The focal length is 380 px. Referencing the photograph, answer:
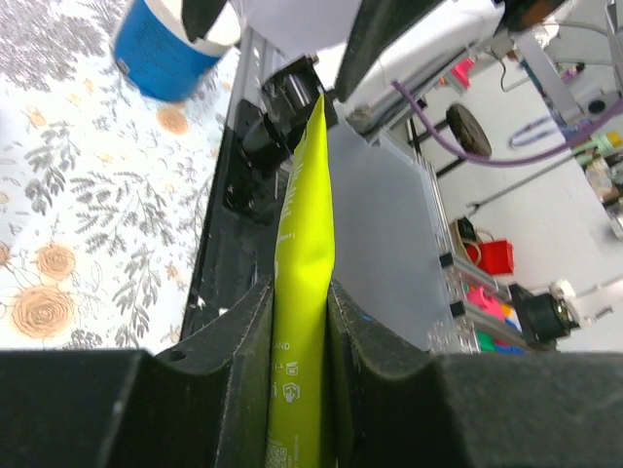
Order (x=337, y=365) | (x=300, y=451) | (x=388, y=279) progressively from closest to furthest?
(x=337, y=365)
(x=300, y=451)
(x=388, y=279)

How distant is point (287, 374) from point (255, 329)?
2.9 cm

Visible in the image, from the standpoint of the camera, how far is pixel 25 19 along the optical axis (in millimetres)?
381

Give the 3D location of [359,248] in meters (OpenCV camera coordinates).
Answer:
(0.088, 0.017, 0.604)

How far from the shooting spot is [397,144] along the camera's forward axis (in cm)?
90.2

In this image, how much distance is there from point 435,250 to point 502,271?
4.471ft

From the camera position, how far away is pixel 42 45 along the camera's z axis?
0.38 meters

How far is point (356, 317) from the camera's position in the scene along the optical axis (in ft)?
0.32

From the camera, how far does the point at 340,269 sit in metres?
0.55

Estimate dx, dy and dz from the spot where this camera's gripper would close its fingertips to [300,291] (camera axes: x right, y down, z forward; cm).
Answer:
(0.0, -0.2, -3.1)

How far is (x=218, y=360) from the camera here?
0.07 metres

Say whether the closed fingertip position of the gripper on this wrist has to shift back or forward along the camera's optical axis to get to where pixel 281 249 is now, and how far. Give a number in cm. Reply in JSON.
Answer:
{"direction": "back", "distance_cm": 2.3}

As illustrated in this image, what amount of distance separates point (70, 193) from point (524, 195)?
251.5cm

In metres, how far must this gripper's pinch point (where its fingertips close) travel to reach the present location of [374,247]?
0.50

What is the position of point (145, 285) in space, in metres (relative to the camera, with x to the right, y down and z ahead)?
(-0.143, 0.043, 0.345)

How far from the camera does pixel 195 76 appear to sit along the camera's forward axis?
43.9cm

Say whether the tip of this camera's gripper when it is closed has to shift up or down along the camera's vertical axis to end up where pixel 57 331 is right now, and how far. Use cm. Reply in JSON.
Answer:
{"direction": "down", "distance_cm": 5.2}

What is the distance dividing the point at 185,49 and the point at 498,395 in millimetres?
448

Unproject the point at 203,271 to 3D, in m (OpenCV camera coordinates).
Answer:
(-0.103, 0.035, 0.394)

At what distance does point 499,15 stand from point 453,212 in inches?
93.25

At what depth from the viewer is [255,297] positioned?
0.11 meters

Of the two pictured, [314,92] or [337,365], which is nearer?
[337,365]

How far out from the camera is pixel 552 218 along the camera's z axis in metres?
2.15

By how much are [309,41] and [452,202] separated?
219.7cm

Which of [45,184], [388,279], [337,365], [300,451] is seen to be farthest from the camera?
[388,279]

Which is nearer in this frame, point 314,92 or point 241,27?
point 314,92

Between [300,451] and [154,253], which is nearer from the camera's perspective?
[300,451]
